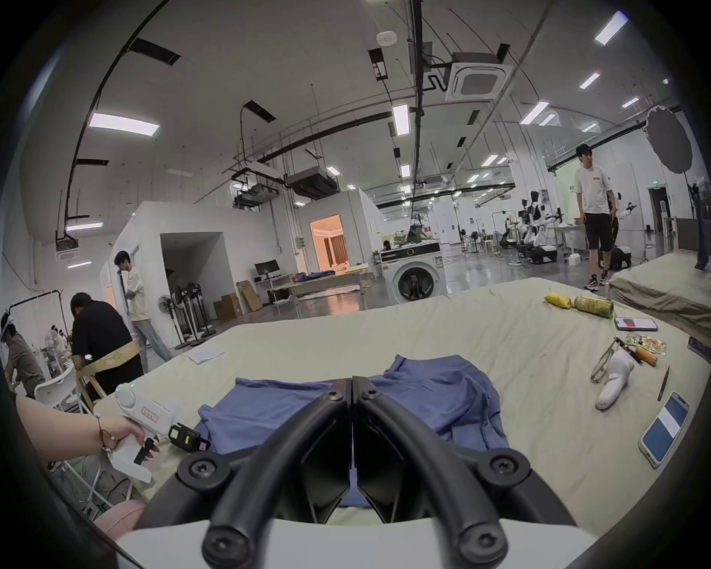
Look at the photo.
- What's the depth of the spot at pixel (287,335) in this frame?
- 962 mm
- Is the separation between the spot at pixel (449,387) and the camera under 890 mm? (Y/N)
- Y
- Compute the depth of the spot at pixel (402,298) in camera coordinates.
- 2059 mm
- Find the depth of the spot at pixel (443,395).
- 355 mm
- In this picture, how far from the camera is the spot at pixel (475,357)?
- 455 mm
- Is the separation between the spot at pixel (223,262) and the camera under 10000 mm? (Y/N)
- Y
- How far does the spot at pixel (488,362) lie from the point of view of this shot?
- 420 mm
